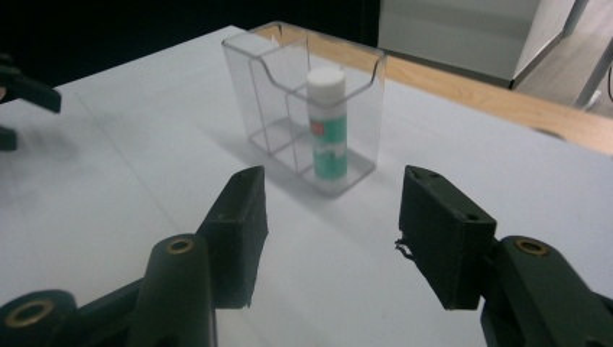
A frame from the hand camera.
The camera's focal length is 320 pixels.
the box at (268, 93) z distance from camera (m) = 0.246
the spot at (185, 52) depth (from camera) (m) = 0.521
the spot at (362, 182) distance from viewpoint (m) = 0.267
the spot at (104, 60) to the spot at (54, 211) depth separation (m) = 0.638
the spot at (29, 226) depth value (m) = 0.262
